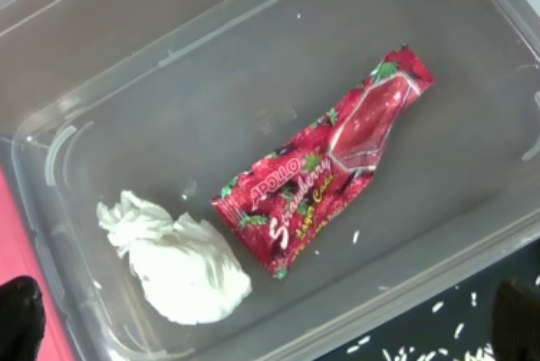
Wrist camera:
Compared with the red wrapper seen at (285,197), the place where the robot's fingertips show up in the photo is lower.
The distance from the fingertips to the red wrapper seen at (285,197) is 6 inches.
